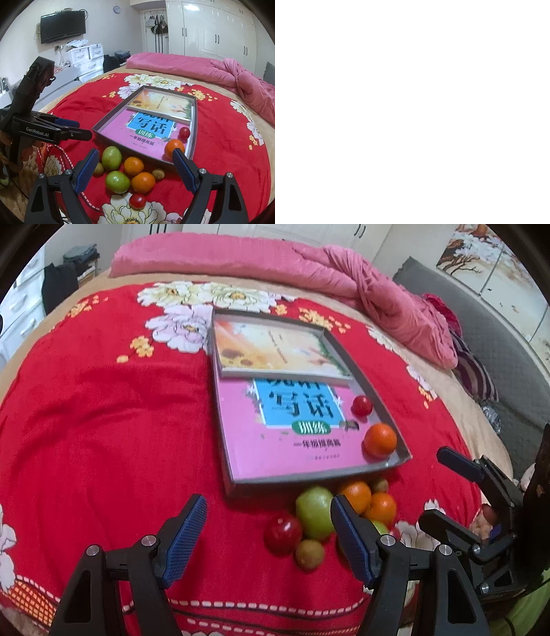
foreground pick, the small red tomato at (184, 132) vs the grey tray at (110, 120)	the small red tomato
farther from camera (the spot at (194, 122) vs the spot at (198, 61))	the spot at (198, 61)
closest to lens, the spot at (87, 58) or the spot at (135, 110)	the spot at (135, 110)
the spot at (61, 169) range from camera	7.3 in
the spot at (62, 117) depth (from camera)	12.4 in
